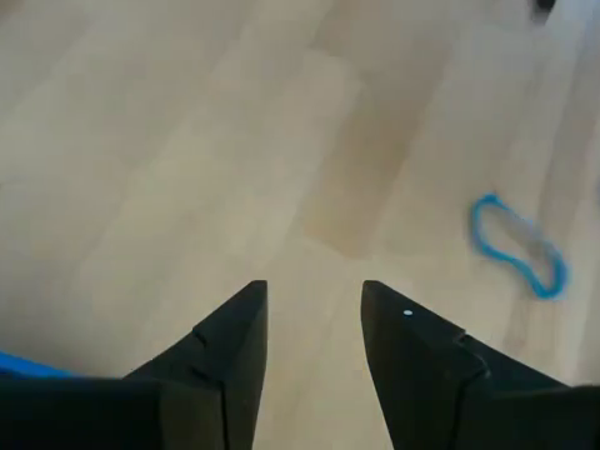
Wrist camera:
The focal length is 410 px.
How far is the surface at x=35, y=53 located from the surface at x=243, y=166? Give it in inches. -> 6.2 inches.
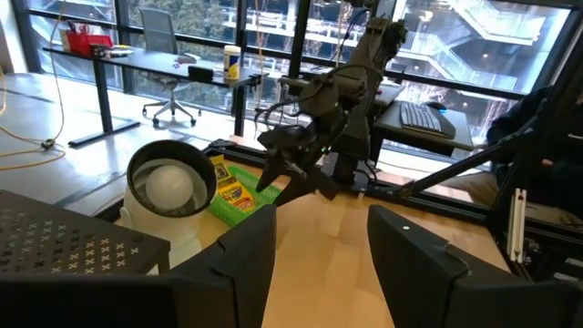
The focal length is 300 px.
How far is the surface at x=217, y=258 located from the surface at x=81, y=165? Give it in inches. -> 106.8 inches.
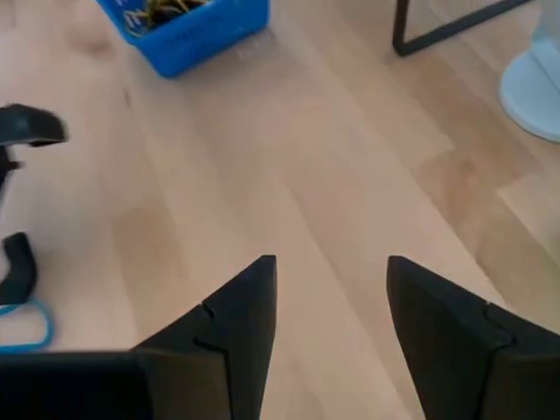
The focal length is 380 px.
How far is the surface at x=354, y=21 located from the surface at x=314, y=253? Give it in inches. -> 10.2 inches.
